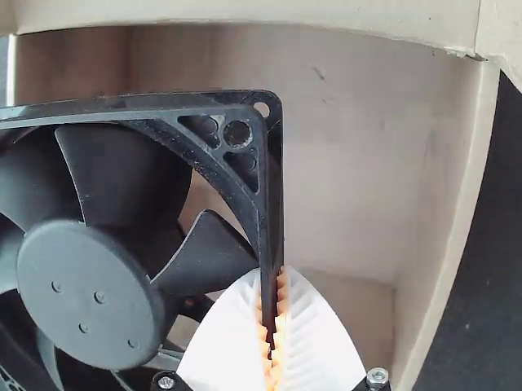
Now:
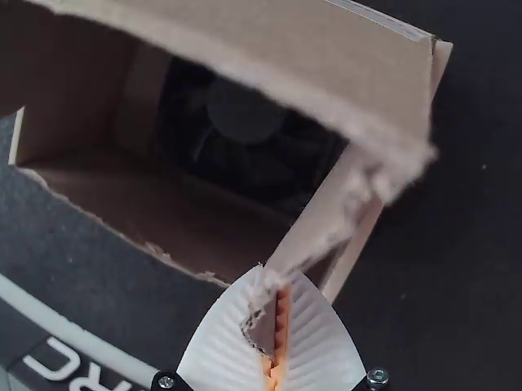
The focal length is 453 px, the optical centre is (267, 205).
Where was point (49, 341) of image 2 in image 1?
out of view
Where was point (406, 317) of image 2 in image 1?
[477, 339]
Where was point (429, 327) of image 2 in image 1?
[500, 343]
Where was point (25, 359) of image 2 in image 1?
out of view
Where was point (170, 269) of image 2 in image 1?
hidden
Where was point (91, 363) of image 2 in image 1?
out of view
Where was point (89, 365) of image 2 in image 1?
out of view
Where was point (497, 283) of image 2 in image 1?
out of view
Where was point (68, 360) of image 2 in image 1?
out of view
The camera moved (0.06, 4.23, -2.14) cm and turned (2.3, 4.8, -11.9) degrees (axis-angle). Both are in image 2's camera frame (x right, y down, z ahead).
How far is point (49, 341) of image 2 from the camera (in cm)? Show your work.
Same point in image 1: out of view, so can't triangulate
Depth ~ 35.2 cm
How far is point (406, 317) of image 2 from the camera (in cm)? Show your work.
Same point in image 1: (477, 339)
Lens distortion: too large to triangulate
Depth ~ 25.1 cm
